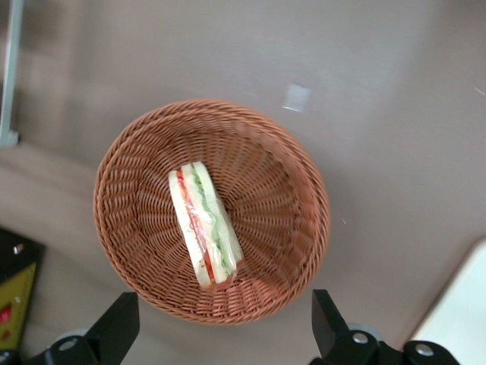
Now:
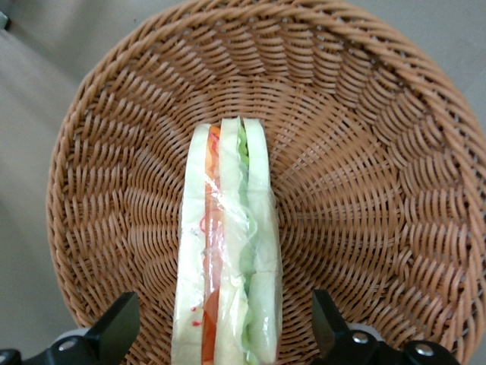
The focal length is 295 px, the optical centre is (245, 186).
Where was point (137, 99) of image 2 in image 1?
[128, 167]
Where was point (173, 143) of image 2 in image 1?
[156, 183]
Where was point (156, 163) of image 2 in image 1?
[150, 196]
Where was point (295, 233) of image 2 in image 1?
[239, 210]
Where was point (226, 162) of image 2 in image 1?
[191, 191]
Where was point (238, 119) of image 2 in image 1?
[189, 164]
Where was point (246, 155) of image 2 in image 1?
[200, 183]
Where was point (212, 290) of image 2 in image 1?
[204, 251]
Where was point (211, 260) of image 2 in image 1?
[200, 240]
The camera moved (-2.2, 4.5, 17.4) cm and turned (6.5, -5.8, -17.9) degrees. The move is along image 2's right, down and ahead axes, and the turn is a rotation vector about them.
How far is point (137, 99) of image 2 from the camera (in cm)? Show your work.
In image 1: (128, 167)
Lens distortion: small
With the camera's turn undone = (128, 167) rotated by (-6.5, 5.8, 17.9) degrees = (167, 171)
Parallax in y = 171 − 99 = 72 px
Pixels from centre = 171 − 186 = -15 px
Depth = (focal length × move down − pixels from centre × move ahead) ÷ parallax = (295 × 4.5 − (-15) × 17.4) ÷ 72 = (1327.5 − (-261)) ÷ 72 = 1588.5 ÷ 72 = 22.1 cm
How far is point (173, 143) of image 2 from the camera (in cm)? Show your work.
In image 1: (156, 183)
Lens distortion: small
With the camera's turn undone = (156, 183) rotated by (-6.5, 5.8, 17.9) degrees = (187, 194)
Parallax in y = 194 − 143 = 51 px
Pixels from centre = 194 − 186 = 8 px
Depth = (focal length × move down − pixels from centre × move ahead) ÷ parallax = (295 × 4.5 − 8 × 17.4) ÷ 51 = (1327.5 − 139.2) ÷ 51 = 1188.3 ÷ 51 = 23.3 cm
